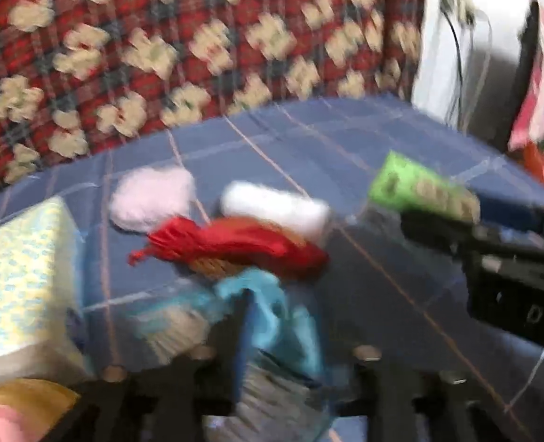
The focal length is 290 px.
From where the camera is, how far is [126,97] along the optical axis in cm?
34.5

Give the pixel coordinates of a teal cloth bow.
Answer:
[273, 304]

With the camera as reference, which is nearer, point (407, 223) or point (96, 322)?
point (407, 223)

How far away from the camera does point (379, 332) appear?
0.152 m

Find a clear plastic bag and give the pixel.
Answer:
(263, 422)

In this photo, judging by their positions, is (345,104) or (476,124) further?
(476,124)

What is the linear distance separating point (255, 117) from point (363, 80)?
0.258 m

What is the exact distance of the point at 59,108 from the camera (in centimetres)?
29.2

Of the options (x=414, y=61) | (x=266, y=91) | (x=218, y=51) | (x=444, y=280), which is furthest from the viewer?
(x=414, y=61)

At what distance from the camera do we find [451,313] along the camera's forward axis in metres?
0.155

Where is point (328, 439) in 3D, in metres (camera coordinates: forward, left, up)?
(0.107, -0.026, -0.104)

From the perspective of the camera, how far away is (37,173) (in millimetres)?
318

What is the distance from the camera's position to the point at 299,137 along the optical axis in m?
0.358

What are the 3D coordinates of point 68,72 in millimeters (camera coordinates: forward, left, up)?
(270, 270, 195)

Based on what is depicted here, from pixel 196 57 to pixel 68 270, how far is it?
1.114 feet

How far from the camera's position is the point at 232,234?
0.165 metres

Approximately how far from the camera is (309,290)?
0.588 ft

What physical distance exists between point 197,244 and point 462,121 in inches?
29.19

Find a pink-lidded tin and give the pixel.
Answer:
(4, 436)

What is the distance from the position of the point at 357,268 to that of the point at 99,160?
1.166 feet
